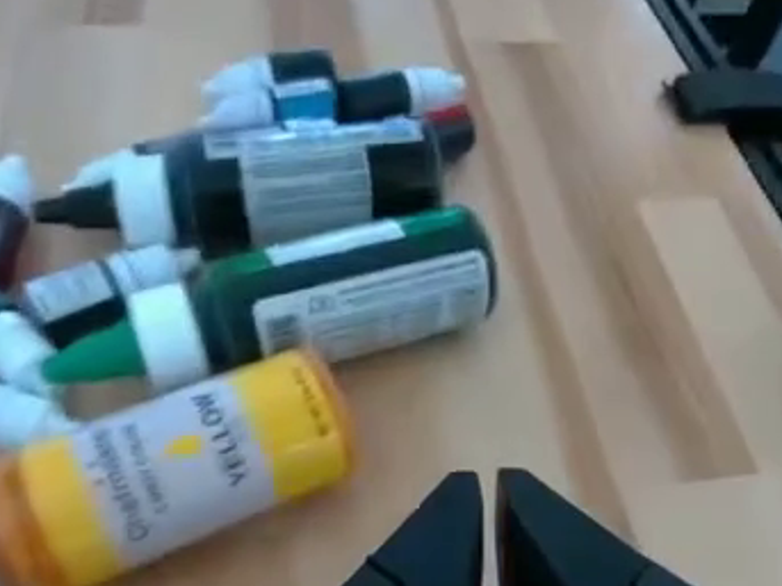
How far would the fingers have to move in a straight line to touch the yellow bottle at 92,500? Around 9.0 cm.
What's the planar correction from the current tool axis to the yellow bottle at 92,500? Left: 7.9 cm / down: 2.0 cm.
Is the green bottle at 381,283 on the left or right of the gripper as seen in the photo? Left.
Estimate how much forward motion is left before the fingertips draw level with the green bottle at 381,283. Around 9.5 cm.
